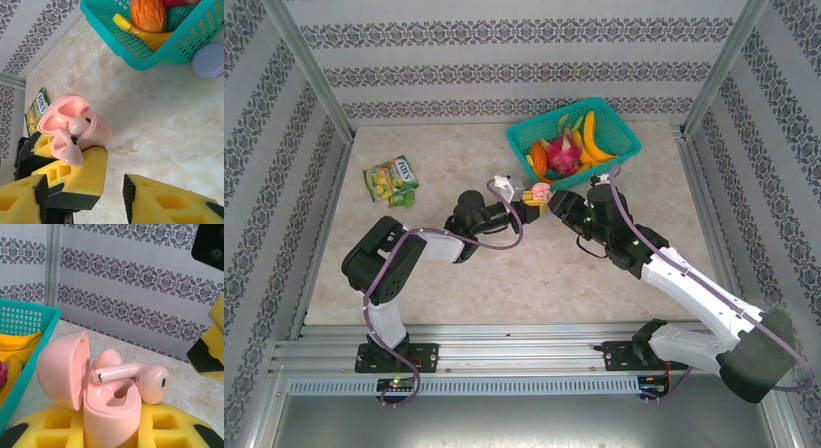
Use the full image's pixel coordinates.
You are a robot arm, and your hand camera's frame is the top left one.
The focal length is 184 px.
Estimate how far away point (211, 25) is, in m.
0.231
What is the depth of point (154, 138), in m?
0.309
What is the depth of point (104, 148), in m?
0.139
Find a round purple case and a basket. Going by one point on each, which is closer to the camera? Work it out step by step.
Round purple case: pixel (213, 59), depth ≈ 24.2 cm
Basket: pixel (122, 42), depth ≈ 26.9 cm
Comparison: 24.2 < 26.9
Closer: round purple case
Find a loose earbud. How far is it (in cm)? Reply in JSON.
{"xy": [68, 150], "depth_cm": 11.8}
